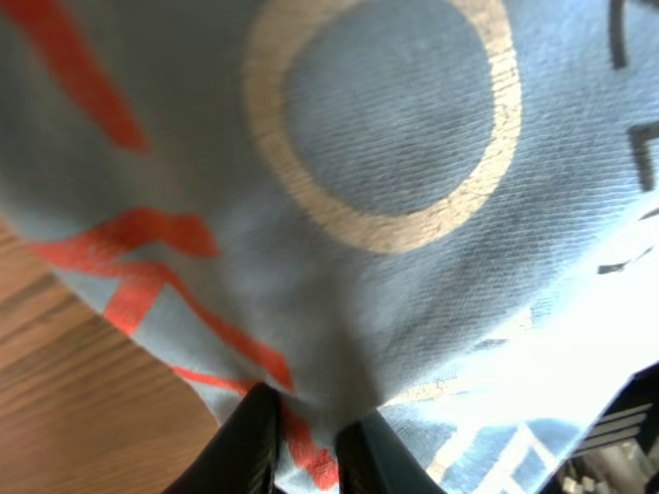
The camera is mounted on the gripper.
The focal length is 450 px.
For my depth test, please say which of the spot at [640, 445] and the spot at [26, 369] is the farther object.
It would be the spot at [640, 445].
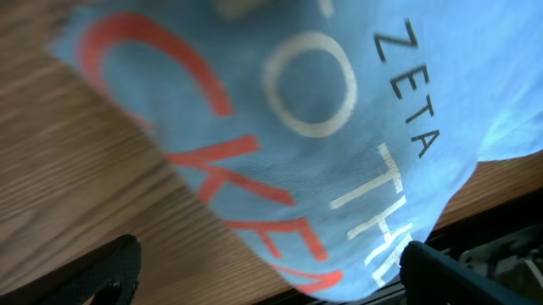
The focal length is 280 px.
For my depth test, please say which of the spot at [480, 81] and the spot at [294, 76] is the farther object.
It would be the spot at [480, 81].
